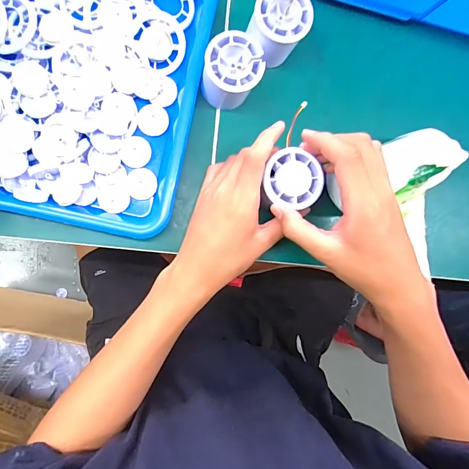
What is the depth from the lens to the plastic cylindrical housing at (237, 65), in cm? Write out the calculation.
Edges: (233, 30), (233, 109)
Real size across the line of sight ~ 7.9 cm
Size in the image = 109 - 30 = 79 px
Focal length ~ 340 px
Depth = focal length * real size / size in the image = 340 * 7.9 / 79 = 34.0 cm
